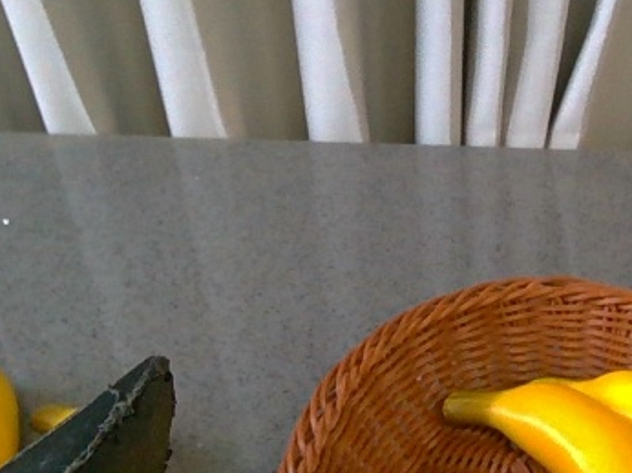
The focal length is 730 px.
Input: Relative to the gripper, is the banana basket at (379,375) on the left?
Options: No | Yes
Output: Yes
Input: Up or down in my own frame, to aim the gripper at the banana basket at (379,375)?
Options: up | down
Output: down
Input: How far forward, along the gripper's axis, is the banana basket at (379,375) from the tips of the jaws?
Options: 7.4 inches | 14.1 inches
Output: 7.4 inches
